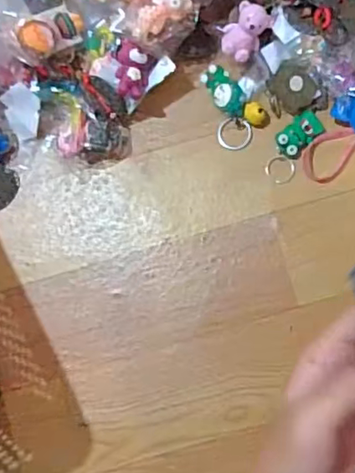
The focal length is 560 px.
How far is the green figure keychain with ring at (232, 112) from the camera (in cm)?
48.6
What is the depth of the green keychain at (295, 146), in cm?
48.2
